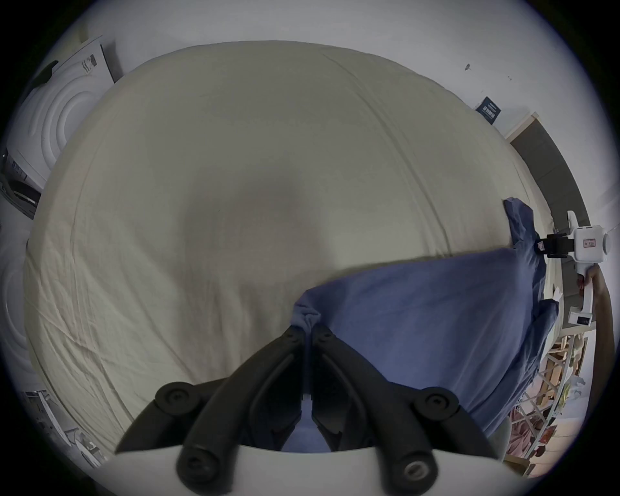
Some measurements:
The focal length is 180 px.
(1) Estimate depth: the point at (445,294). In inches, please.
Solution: about 5.6 in
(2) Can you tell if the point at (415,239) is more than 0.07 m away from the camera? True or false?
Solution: true
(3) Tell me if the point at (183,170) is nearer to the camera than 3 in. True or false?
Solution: false
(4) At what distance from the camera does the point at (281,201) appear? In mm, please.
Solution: about 147 mm
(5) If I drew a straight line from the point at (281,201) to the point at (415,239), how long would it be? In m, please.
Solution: about 0.129 m
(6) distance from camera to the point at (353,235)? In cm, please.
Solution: about 14.8 cm
